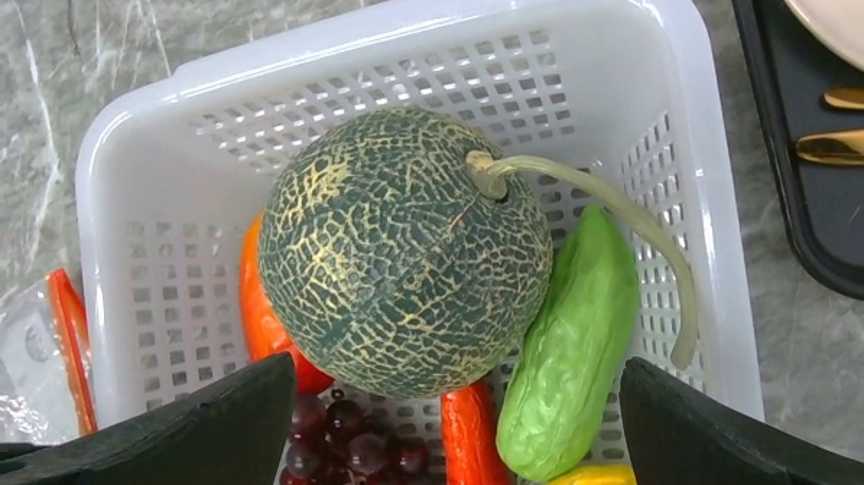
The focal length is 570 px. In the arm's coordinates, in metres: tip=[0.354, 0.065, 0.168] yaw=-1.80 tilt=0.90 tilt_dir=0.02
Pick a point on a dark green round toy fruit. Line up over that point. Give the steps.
Dark green round toy fruit: pixel (406, 279)
Spot straight below the gripper: (524, 341)
Error right in the picture ~ -0.027 m
Error up in the picture ~ 0.024 m
Picture right, in the arm's axes = (cos(yaw), sin(yaw)) = (cos(-1.80), sin(-1.80)) = (-0.227, -0.974)
Picture up, in the arm's axes = (-sin(yaw), cos(yaw)) = (0.974, -0.227)
Move = error right * picture right + error up * picture up = -0.027 * (-0.227, -0.974) + 0.024 * (0.974, -0.227) = (0.030, 0.021) m
Goal = tip + move = (0.354, 0.065) + (0.030, 0.021) = (0.384, 0.086) m
Length of the move = sqrt(0.030**2 + 0.021**2) = 0.037 m
Already lined up (within 0.02 m)? 0.037 >= 0.02, so no
